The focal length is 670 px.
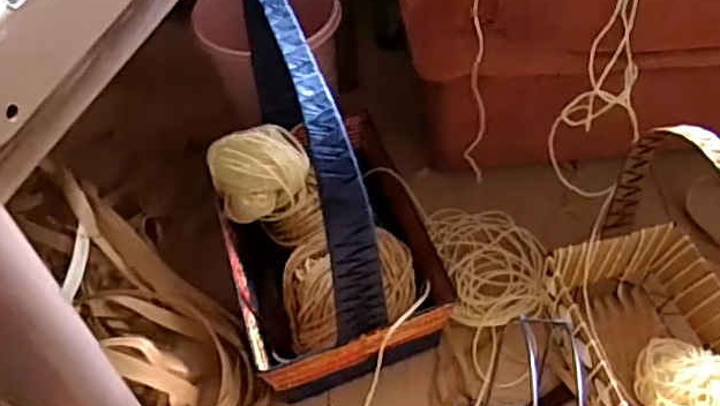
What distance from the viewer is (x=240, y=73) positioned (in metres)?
1.236

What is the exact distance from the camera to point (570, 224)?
1.209 meters

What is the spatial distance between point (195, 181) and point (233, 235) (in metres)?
0.270

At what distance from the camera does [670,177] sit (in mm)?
1231

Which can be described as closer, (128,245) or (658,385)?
(658,385)

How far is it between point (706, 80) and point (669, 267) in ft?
1.050

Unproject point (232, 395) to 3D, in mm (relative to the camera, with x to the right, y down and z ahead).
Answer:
(-159, 249, 944)

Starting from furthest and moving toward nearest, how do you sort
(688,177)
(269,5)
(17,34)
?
1. (688,177)
2. (269,5)
3. (17,34)

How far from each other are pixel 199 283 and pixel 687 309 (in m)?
0.824

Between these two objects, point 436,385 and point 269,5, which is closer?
point 269,5

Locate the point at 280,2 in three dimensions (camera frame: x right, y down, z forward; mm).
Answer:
(-94, -246, 834)

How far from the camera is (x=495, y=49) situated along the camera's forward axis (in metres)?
0.878

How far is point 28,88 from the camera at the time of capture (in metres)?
0.432

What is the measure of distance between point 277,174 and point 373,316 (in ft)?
1.020

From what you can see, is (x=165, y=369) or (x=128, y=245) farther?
(x=128, y=245)

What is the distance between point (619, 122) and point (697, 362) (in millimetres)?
389

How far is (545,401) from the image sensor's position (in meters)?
0.996

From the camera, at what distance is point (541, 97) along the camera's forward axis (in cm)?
110.5

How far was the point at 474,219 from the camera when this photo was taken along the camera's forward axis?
1.197 m

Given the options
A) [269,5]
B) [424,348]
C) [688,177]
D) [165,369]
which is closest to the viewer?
[269,5]

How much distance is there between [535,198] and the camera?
4.020 ft

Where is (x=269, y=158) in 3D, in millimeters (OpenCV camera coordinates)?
(-132, -69, 1058)

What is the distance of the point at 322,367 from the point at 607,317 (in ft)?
1.535
